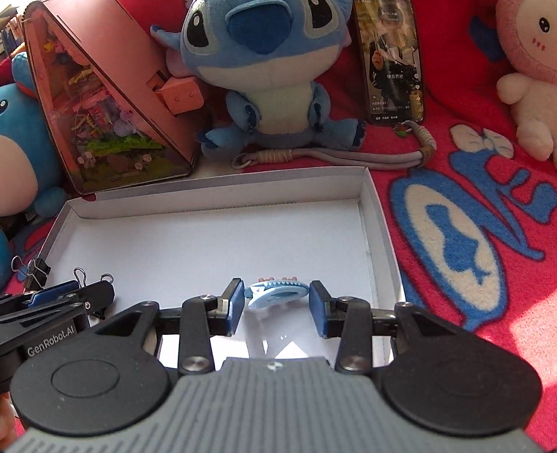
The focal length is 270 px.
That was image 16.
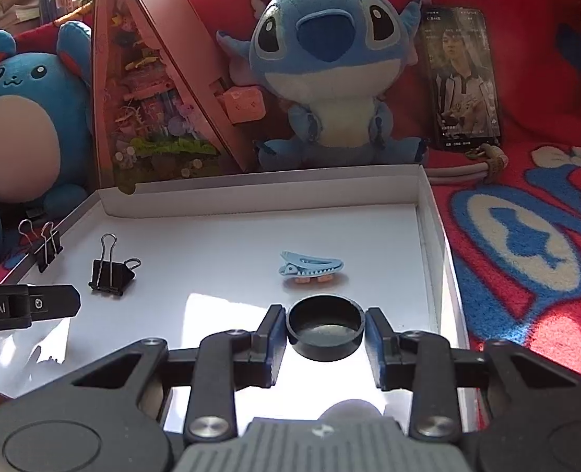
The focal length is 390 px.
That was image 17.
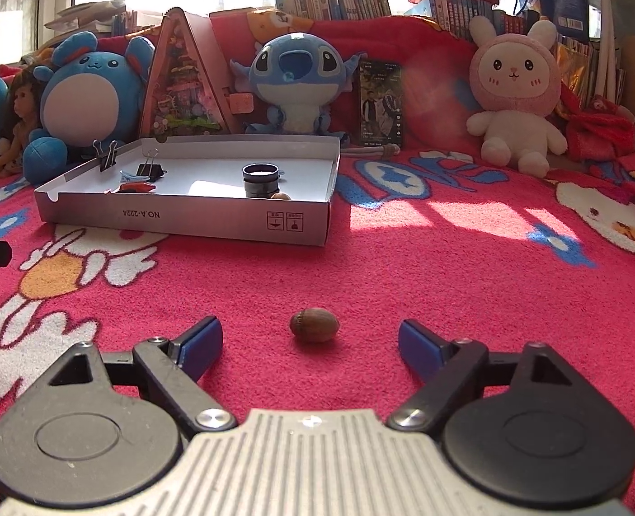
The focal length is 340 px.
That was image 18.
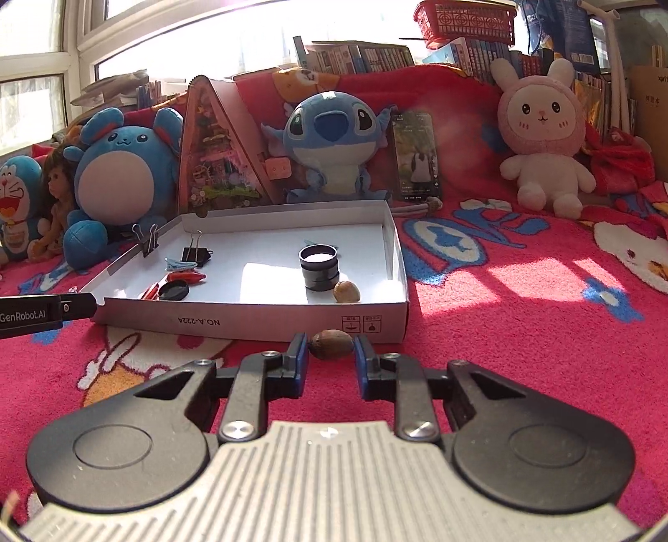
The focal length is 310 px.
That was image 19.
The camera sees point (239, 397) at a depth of 2.7in.
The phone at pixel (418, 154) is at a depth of 19.2in.
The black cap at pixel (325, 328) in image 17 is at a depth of 5.8in.
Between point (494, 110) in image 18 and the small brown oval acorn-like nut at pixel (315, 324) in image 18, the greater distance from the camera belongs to point (494, 110) in image 18.
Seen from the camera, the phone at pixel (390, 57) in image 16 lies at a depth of 9.4in.
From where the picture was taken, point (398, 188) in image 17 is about 11.2in away.
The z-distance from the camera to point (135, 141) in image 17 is 14.9in.
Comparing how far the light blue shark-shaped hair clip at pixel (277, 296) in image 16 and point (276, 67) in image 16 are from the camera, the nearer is the light blue shark-shaped hair clip at pixel (277, 296) in image 16.
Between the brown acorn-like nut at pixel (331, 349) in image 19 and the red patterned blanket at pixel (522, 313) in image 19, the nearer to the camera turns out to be the brown acorn-like nut.
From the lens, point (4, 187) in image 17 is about 14.0in away.
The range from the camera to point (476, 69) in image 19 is 18.1in.
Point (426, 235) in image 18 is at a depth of 10.1in.
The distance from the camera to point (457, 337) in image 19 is 8.1in.
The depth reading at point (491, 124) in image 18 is 18.3in.
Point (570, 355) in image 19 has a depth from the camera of 6.5in.
